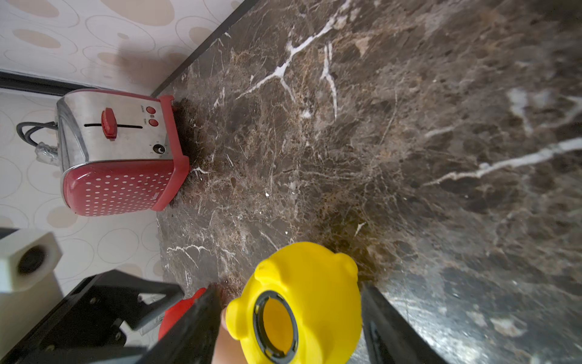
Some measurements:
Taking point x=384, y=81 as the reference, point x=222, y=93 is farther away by 17.2 cm.
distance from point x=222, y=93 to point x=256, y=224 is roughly 21.4 cm
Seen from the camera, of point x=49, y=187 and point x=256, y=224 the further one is point x=49, y=187.
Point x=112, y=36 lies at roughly 39.4 cm from the camera.
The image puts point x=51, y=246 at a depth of 16.1 cm.
